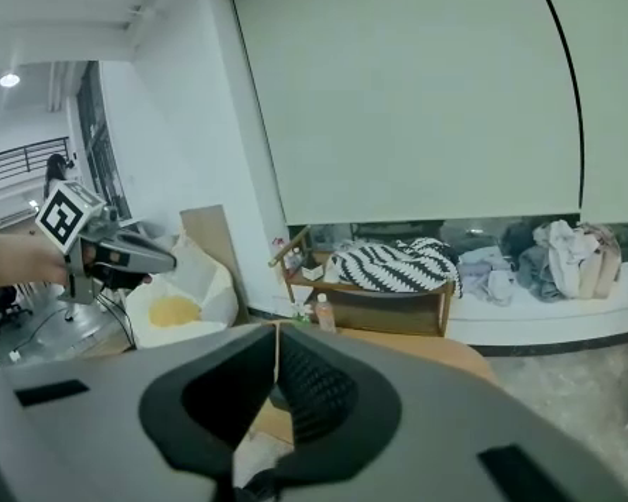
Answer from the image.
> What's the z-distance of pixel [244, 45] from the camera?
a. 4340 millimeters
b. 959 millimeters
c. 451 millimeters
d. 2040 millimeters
b. 959 millimeters
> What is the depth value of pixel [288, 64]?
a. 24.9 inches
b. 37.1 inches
b. 37.1 inches
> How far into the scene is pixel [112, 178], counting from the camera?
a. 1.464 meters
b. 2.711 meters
b. 2.711 meters
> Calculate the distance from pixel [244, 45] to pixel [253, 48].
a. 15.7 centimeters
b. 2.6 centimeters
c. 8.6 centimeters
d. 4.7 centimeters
c. 8.6 centimeters
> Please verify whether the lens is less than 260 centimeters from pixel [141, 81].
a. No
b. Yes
b. Yes
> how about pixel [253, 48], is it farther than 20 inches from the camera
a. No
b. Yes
b. Yes
